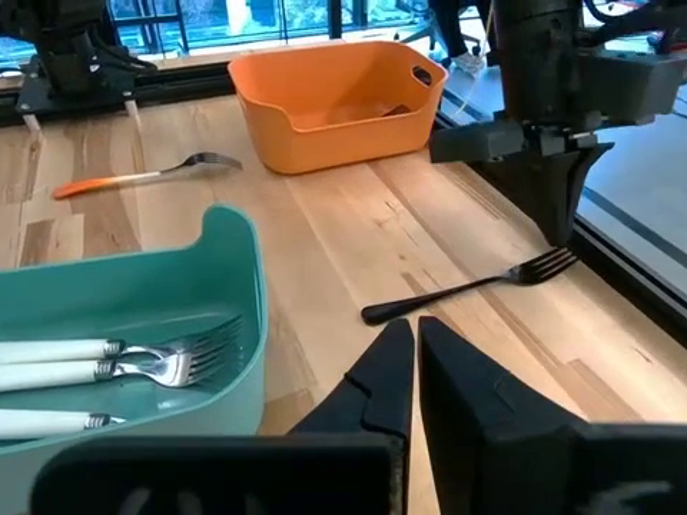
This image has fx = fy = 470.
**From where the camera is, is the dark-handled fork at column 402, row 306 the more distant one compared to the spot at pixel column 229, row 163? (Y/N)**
N

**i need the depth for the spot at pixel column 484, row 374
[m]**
About 0.073 m.

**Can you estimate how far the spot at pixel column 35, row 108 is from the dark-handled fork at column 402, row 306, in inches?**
Close to 19.2 in.

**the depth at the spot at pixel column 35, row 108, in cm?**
It's roughly 53.8 cm from the lens.

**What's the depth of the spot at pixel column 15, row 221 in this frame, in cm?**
Estimated at 41.5 cm.

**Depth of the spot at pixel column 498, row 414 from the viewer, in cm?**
6.1 cm from the camera.

